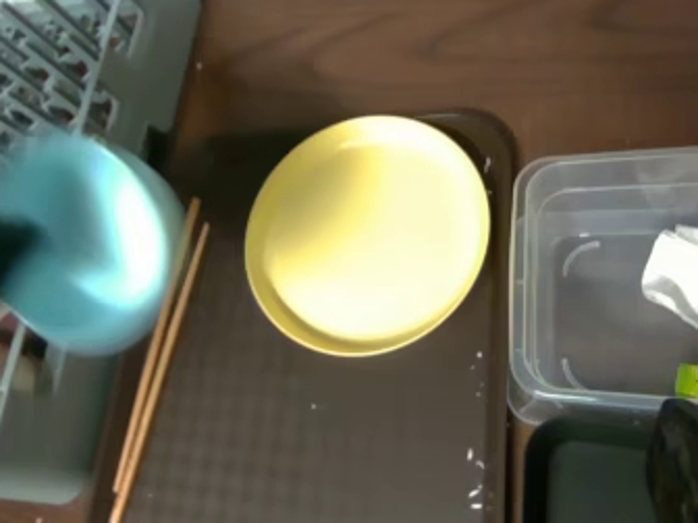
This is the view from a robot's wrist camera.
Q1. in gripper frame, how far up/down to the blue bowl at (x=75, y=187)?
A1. down: 8.9 centimetres

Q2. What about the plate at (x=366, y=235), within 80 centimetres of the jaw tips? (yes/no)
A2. yes

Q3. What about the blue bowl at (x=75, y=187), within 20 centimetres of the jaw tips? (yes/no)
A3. no

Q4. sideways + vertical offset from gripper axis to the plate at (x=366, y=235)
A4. right: 4.1 centimetres, down: 15.8 centimetres

